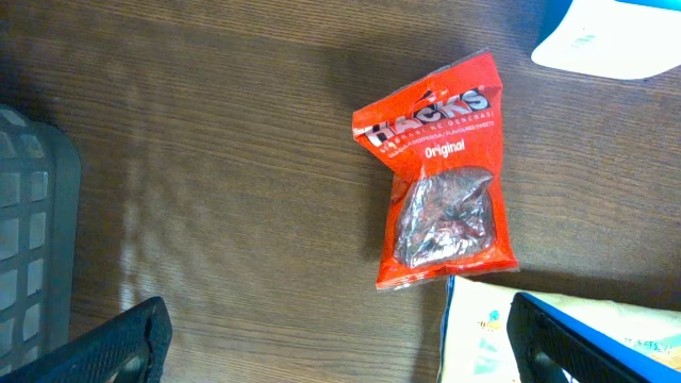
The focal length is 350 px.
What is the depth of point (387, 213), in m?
0.286
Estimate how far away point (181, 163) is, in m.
0.291
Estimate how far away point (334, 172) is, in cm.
28.4
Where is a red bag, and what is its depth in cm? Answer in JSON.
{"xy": [429, 129], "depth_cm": 22.0}
